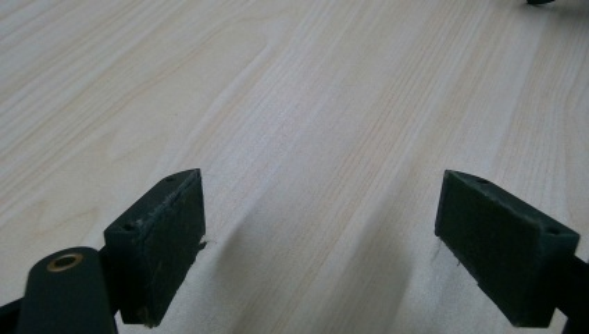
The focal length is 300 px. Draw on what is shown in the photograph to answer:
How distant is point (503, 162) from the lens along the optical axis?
0.132m

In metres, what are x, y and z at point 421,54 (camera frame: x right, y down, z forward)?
(0.067, -0.060, 0.159)

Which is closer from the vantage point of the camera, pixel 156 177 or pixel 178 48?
pixel 156 177

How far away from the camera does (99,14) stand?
17.2 centimetres

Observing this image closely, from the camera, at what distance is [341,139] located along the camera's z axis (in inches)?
5.40

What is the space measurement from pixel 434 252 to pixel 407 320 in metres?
0.027

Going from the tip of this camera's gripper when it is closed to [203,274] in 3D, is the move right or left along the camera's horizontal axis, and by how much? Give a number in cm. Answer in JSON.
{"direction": "left", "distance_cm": 4.4}

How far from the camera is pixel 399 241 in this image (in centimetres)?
11.8

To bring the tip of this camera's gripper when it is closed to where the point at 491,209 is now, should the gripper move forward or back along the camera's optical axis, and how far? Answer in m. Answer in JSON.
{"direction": "back", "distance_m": 0.039}

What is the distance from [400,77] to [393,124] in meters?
0.029

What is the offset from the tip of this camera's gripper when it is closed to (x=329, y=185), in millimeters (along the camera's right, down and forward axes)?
(5, 0, 14)

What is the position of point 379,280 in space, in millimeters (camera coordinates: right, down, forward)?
(32, 42, 112)

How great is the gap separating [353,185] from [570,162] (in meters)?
0.098

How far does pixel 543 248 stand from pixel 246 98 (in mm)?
124

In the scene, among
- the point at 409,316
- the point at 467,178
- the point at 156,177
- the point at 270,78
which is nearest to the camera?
the point at 467,178

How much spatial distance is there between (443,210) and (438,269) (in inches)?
1.30

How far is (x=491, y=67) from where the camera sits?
156mm

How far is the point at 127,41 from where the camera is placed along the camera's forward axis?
0.163 metres

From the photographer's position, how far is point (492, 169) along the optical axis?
13.1cm

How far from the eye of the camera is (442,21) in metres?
0.170

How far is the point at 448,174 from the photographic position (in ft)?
0.299

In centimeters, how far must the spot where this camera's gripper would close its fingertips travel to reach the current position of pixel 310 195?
1.4

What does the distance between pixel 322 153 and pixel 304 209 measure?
0.027 metres

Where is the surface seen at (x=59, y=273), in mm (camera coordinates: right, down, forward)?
(-45, 20, 57)

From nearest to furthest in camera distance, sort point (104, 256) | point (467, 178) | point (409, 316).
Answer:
point (104, 256) < point (467, 178) < point (409, 316)

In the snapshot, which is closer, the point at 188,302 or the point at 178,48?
the point at 188,302

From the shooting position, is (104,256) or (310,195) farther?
(310,195)
